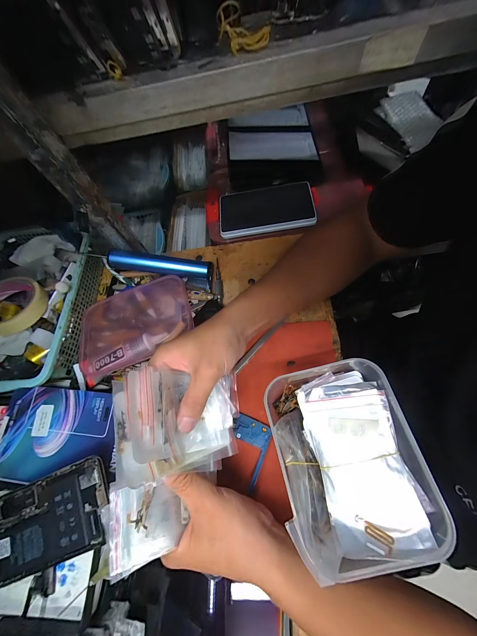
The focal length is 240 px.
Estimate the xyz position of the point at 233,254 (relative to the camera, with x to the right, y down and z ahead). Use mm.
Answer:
(-9, -111, 417)

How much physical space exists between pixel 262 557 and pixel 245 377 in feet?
0.58

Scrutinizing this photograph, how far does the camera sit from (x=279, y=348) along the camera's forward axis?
339 mm

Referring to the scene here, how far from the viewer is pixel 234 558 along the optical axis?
19.1 centimetres

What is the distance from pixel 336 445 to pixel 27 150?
0.43 meters

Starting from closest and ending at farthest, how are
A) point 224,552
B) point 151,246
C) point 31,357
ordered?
1. point 224,552
2. point 31,357
3. point 151,246

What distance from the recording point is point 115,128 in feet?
0.82

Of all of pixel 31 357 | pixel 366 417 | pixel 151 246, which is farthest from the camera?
pixel 151 246

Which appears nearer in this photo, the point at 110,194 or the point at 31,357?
the point at 31,357

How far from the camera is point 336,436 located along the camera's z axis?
25.0 centimetres

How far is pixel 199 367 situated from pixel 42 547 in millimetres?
226

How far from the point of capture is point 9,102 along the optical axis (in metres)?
0.20

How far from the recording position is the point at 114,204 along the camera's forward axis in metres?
0.59

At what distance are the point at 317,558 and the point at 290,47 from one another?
0.43 m

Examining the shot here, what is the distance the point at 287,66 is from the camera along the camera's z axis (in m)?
0.21

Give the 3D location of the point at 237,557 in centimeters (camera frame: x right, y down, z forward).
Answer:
(-0.1, 19.3, 19.1)

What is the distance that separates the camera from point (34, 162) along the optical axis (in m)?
0.25

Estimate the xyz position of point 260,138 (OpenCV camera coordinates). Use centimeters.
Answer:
(4.2, -34.6, 45.6)

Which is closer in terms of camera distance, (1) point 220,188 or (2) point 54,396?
(2) point 54,396

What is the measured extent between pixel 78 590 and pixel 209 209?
0.56 metres

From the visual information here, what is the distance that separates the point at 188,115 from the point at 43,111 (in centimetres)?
13.9

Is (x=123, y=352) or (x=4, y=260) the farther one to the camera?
(x=4, y=260)

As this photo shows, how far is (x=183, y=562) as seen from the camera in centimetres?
19.8
